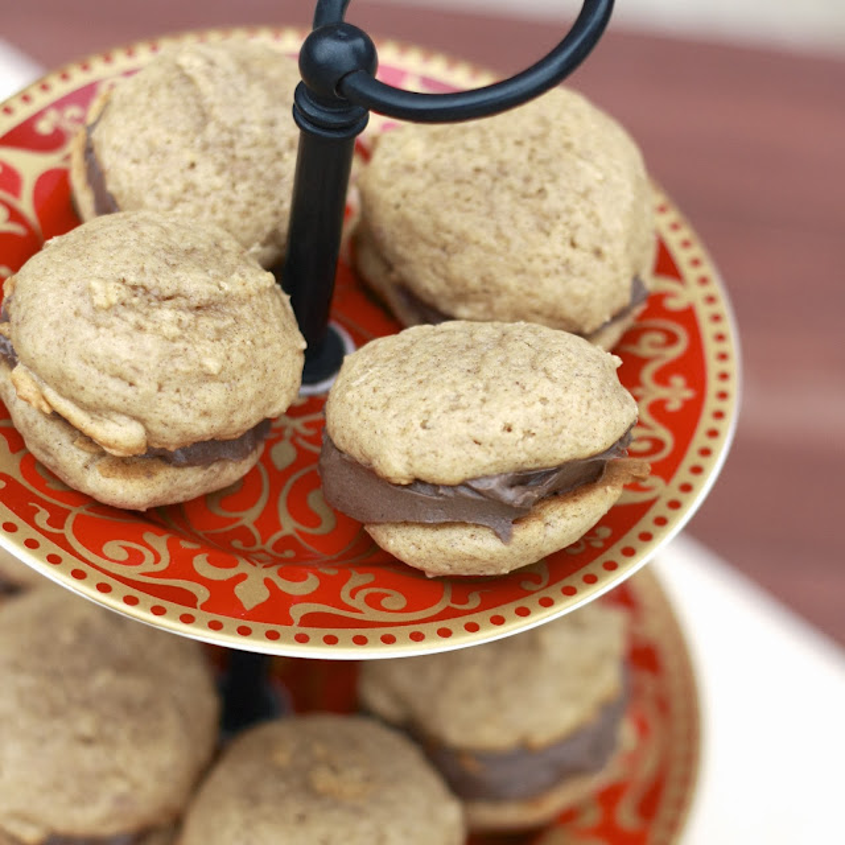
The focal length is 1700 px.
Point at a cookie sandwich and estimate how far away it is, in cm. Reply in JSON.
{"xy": [478, 442], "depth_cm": 33.7}
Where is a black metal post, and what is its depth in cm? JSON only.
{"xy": [322, 184], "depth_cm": 35.8}
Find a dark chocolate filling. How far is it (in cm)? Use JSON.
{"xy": [454, 499], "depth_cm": 34.2}
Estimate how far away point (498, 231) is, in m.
0.385
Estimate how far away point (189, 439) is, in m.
0.348
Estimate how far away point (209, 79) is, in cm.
38.9
